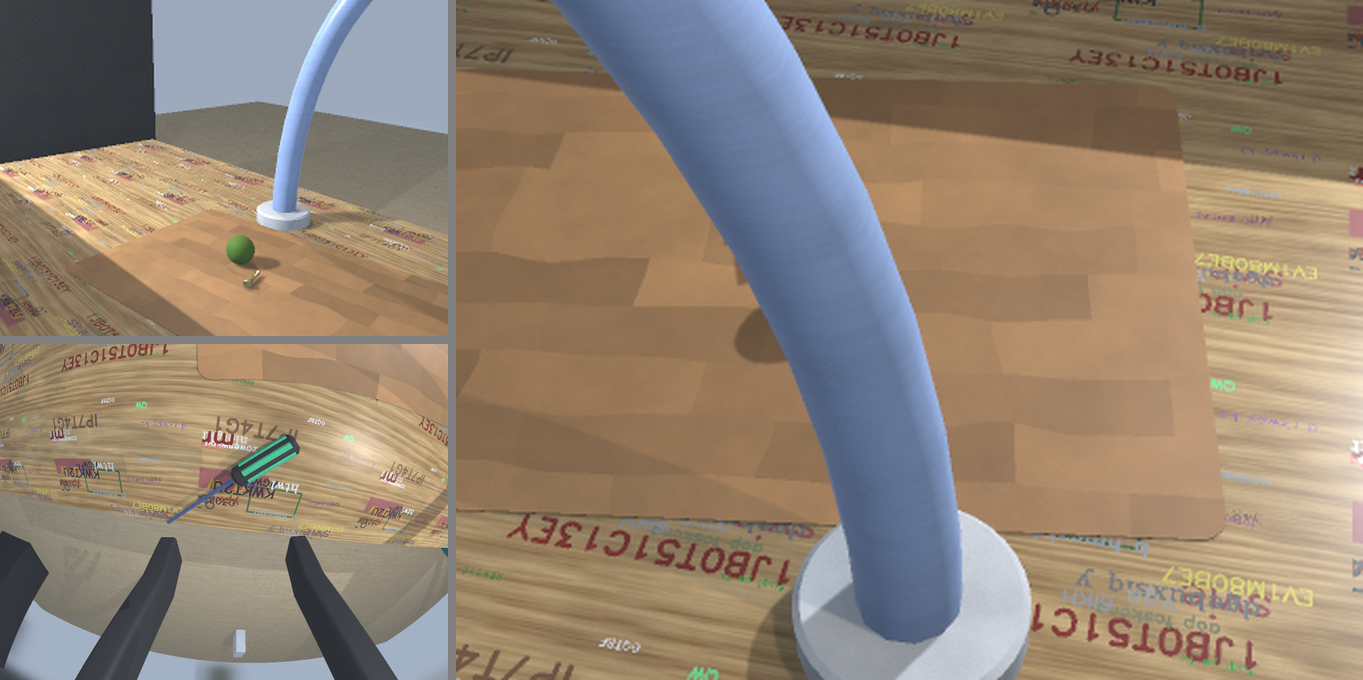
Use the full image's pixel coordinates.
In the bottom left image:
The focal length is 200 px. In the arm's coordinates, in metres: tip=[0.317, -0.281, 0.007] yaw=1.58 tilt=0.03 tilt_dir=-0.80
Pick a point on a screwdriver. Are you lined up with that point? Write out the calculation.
Screwdriver: at (255, 466)
Spot straight below the gripper: (235, 480)
Offset right in the picture ≈ 0.016 m
Offset up in the picture ≈ 0.022 m
Picture right, in the arm's axes = (cos(yaw), sin(yaw)) = (cos(1.58), sin(1.58)) = (-0.009, 1.000)
Picture up, in the arm's axes = (-sin(yaw), cos(yaw)) = (-1.000, -0.009)
Move = offset right × picture right + offset up × picture up = 0.016 × (-0.009, 1.000) + 0.022 × (-1.000, -0.009) = (-0.022, 0.016) m
Goal = tip + move = (0.317, -0.281) + (-0.022, 0.016) = (0.295, -0.265) m
Distance to move = √((-0.022)² + 0.016²) = 0.027 m
Lined up (within 0.02 m)? 0.027 ≥ 0.02, so no
